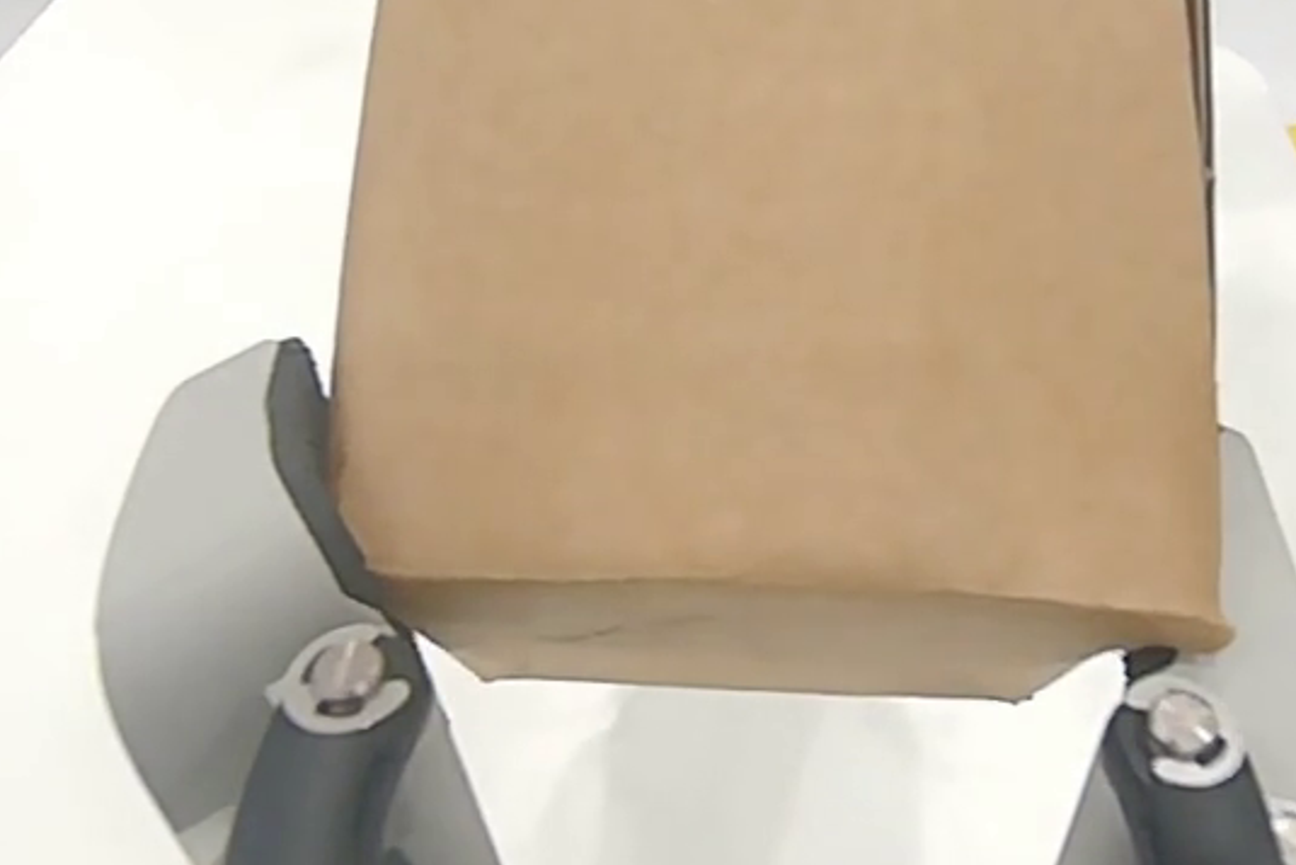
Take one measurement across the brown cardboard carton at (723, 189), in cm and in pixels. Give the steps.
Real span ~ 7.6 cm
Edge pixels: (356, 172), (1205, 212)
Span in the image = sqrt((1205 - 356)**2 + (212 - 172)**2) = 850 px
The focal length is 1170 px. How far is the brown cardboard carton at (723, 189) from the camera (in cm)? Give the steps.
Distance = focal length * real span / span in the image = 1170 * 7.6 / 850 = 10.5 cm
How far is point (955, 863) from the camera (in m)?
0.311
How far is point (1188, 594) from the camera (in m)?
0.098
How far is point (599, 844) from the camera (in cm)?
30.5
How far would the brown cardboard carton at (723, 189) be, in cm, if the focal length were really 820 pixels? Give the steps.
Distance = focal length * real span / span in the image = 820 * 7.6 / 850 = 7.3 cm
